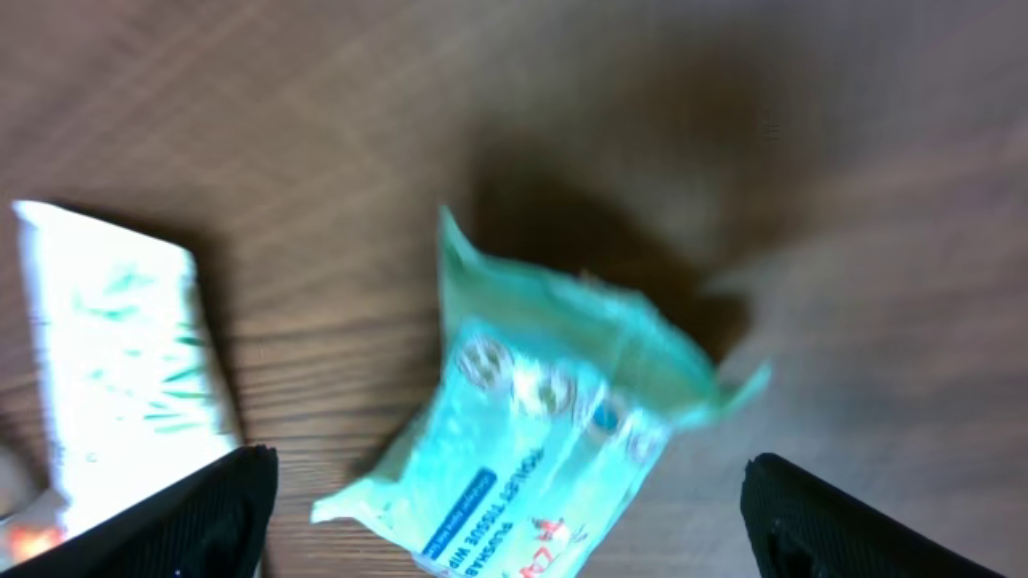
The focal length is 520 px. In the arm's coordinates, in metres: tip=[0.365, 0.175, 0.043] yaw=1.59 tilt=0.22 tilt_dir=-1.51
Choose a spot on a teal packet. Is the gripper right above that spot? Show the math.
Teal packet: pixel (498, 490)
Where the gripper would land: (531, 403)
Error right in the picture ≈ -0.009 m
Error up in the picture ≈ -0.029 m
Picture right, in the arm's axes = (cos(yaw), sin(yaw)) = (cos(1.59), sin(1.59)) = (-0.019, 1.000)
Picture up, in the arm's axes = (-sin(yaw), cos(yaw)) = (-1.000, -0.019)
Move = error right · picture right + error up · picture up = -0.009 · (-0.019, 1.000) + (-0.029) · (-1.000, -0.019) = (0.029, -0.008) m
Target = tip + move = (0.365, 0.175) + (0.029, -0.008) = (0.394, 0.167) m
Distance to move = √(0.029² + (-0.008)²) = 0.030 m
Lined up (within 0.02 m)? 0.030 ≥ 0.02, so no
